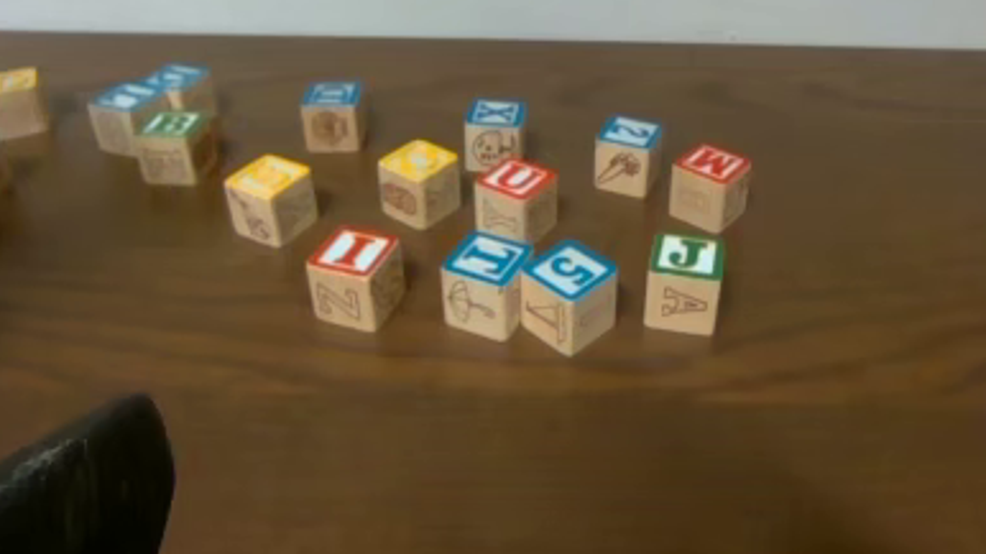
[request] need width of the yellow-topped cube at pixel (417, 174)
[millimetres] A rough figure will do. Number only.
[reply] 39
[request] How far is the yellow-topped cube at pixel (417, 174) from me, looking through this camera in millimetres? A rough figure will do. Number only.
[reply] 400
